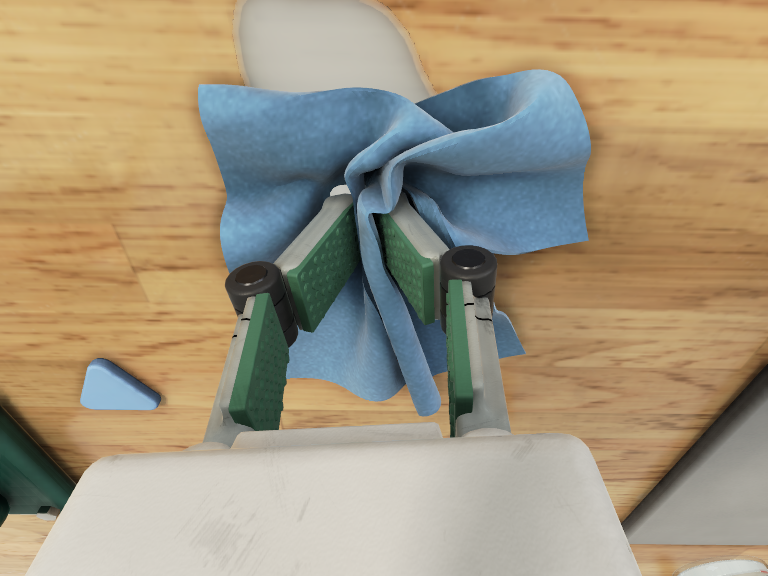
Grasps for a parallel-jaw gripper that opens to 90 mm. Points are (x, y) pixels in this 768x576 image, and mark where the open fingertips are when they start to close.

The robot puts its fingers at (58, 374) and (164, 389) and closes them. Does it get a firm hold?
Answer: No

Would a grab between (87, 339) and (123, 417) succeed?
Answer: Yes

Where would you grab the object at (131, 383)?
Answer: [[64, 362], [180, 407]]

